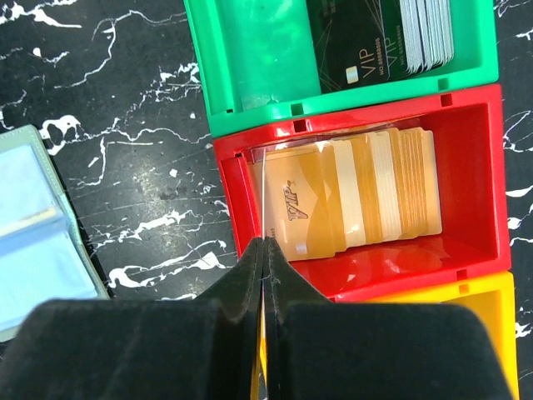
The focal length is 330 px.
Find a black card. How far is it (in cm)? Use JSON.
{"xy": [346, 27], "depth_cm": 23.6}
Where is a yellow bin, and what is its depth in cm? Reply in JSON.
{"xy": [487, 295], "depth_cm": 22.0}
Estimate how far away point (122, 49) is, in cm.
25.1
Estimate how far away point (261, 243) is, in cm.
13.7
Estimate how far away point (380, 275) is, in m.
0.223
